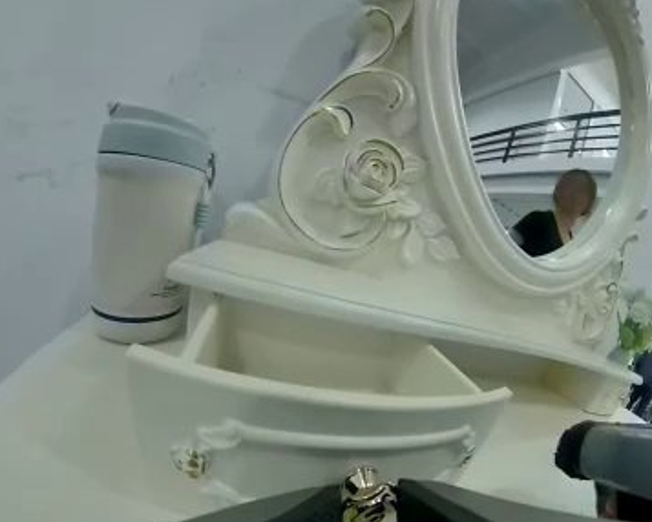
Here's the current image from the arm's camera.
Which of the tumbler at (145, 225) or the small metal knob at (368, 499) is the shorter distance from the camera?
The small metal knob.
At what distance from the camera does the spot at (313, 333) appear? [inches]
Approx. 6.9 inches.
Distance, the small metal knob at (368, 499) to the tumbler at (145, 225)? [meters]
Approx. 0.227 meters.
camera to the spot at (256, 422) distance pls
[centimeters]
Approx. 8.7 centimeters.
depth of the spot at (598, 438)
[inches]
Approx. 2.3 inches.
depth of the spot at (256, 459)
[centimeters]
Approx. 8.6 centimeters.
